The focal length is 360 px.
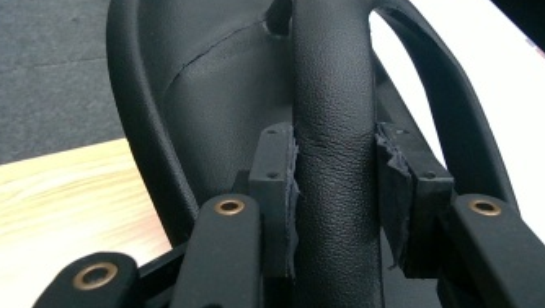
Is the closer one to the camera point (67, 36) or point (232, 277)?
point (232, 277)

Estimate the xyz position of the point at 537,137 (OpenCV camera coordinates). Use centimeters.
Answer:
(19.6, -1.2, 24.6)

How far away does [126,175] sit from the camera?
0.350m

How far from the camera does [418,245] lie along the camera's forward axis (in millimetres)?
77

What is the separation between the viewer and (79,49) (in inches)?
46.26

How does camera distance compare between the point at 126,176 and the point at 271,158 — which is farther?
the point at 126,176

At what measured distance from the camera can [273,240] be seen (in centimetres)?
7.7

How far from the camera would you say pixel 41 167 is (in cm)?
34.0

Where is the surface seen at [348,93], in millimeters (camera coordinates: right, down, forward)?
(22, -18, 101)

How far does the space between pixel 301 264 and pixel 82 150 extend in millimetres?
327

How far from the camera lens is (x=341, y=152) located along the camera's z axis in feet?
0.316

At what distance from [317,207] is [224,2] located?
0.128 m

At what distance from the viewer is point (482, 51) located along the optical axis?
0.276m

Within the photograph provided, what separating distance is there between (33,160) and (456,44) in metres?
0.388

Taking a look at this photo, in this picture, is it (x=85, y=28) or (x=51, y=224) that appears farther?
(x=85, y=28)

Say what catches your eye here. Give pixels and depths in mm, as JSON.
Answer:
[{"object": "arched strap", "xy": [335, 139], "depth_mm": 98}]

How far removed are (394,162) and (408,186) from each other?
11mm

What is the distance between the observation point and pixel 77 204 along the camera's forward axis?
1.084ft
